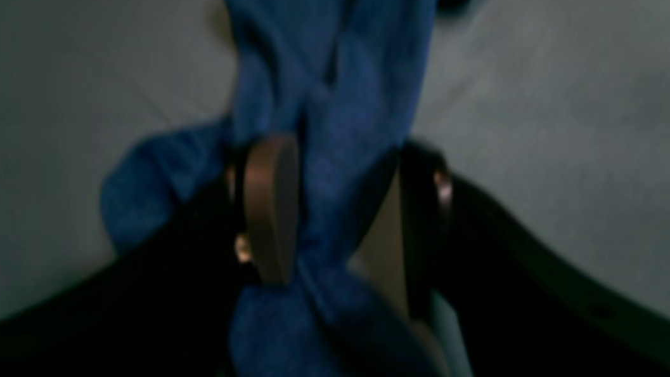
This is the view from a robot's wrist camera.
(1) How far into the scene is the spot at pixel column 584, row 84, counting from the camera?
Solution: 11.3 cm
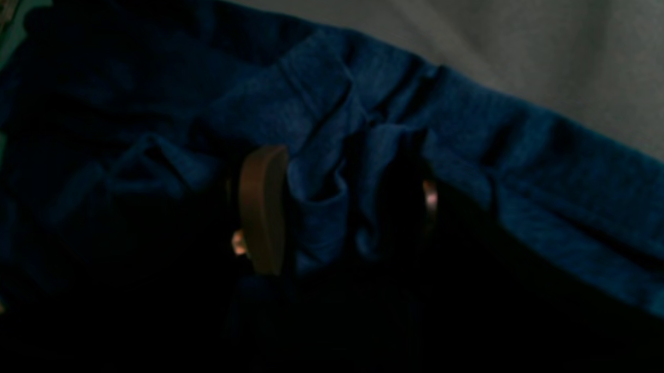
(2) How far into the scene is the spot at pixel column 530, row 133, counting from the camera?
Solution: 9.5 cm
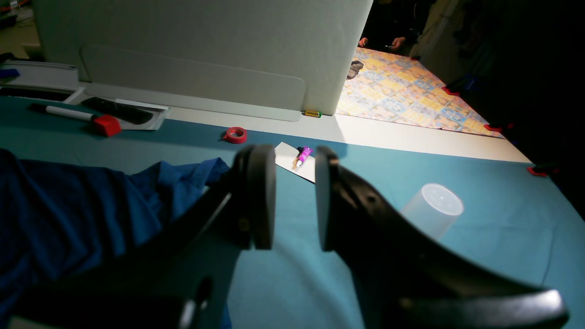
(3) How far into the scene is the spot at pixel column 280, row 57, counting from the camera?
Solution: 64.3 cm
